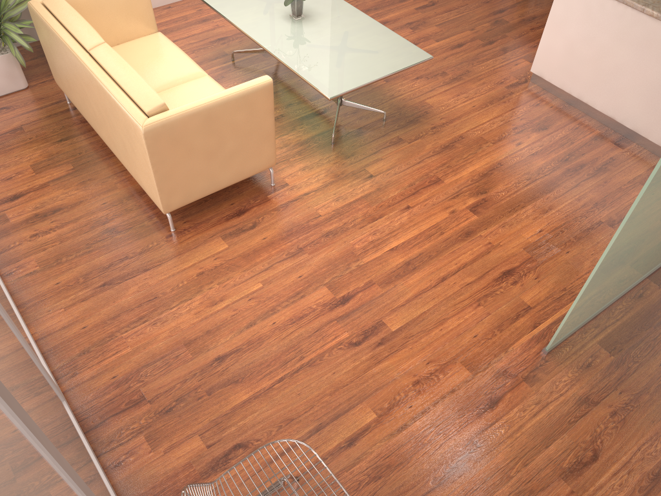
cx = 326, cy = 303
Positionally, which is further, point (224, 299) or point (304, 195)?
point (304, 195)

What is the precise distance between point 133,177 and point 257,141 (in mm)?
1011

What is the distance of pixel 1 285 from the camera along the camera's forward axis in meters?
3.16

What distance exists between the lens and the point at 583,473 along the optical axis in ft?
9.13

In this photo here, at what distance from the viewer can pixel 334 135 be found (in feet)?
14.0

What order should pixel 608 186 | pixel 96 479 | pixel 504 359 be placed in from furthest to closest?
pixel 608 186 → pixel 504 359 → pixel 96 479

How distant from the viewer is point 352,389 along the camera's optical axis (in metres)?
3.03

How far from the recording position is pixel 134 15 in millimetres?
4326

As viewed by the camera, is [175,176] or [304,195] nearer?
[175,176]

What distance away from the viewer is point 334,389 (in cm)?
303

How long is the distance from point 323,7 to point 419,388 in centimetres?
318

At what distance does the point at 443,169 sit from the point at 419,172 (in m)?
0.19

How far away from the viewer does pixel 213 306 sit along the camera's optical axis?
11.0 ft

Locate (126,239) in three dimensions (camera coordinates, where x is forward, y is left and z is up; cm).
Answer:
(365, 128, 41)

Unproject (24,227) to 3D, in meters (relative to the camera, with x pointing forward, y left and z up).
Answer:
(3.69, 1.96, 0.49)

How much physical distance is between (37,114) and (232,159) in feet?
6.36

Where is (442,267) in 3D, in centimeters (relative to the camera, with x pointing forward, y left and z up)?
(359, -73, 22)

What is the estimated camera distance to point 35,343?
9.92ft

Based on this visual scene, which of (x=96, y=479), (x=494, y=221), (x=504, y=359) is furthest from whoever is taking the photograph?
(x=494, y=221)

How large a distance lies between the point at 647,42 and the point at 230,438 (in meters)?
3.90

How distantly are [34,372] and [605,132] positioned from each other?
173 inches

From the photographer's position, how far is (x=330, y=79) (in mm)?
3851

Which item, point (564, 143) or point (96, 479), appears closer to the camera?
point (96, 479)
